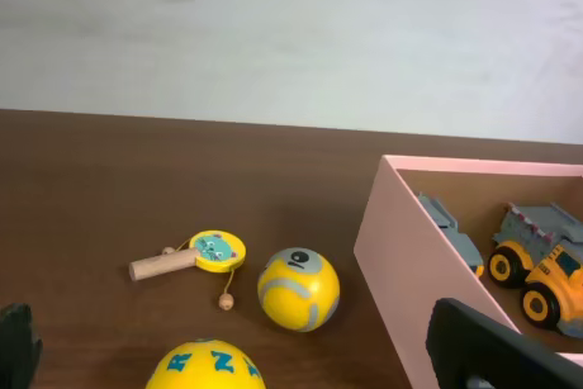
Is the lettered ball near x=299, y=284 the wrong answer to 'which is more to the right in this image, the lettered ball or the yellow toy truck?'
[1] yes [2] no
-> [1] yes
If the robot finishes with the lettered ball and moves on to the yellow toy truck, is its sideways motion in the image to the right or left?
[1] right [2] left
-> [1] right
